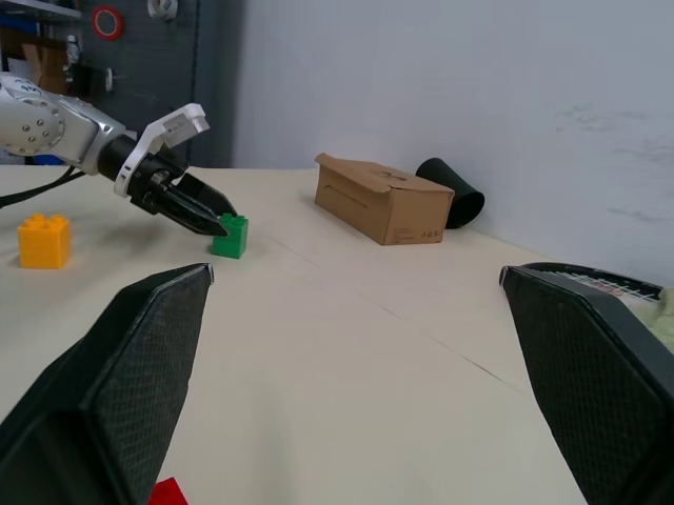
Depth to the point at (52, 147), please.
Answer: 37.6 cm
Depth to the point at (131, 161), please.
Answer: 38.5 cm
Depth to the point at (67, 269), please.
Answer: 35.8 cm
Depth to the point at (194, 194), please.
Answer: 44.2 cm
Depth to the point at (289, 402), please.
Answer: 25.2 cm
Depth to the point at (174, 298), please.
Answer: 7.8 cm
